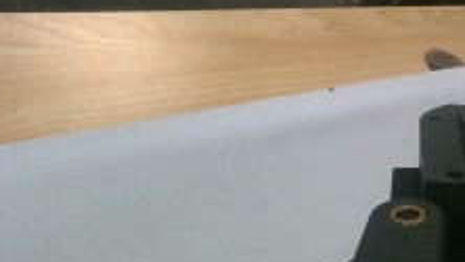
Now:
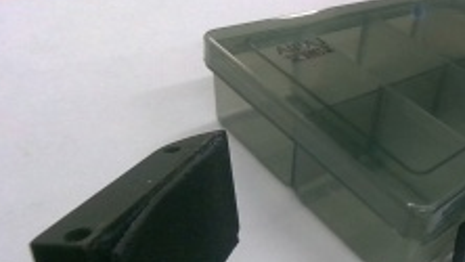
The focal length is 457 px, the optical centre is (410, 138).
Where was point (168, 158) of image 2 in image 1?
on the gripper
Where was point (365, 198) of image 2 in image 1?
out of view
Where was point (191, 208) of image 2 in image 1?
on the gripper
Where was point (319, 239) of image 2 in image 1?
out of view
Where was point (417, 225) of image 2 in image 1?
out of view
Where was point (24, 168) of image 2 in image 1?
out of view
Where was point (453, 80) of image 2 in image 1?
out of view
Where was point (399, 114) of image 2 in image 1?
out of view
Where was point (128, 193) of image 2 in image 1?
on the gripper
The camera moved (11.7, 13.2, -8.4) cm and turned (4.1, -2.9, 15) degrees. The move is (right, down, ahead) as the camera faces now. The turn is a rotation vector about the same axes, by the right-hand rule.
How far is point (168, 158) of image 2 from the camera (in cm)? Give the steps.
Match in image 1: it moves with the camera, so can't triangulate
Depth by eye ≈ 7.5 cm
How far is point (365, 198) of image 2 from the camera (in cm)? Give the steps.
Match in image 1: out of view, so can't triangulate
Depth by eye ≈ 15.5 cm
